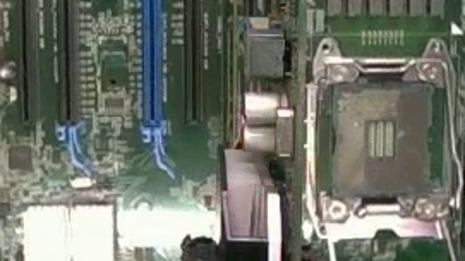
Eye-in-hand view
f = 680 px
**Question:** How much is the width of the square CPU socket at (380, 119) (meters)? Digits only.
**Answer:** 0.051

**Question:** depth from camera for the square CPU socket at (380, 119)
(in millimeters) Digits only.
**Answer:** 343

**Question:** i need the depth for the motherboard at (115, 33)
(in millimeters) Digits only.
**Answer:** 335

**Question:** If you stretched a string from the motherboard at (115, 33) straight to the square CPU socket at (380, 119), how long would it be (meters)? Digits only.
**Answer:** 0.140

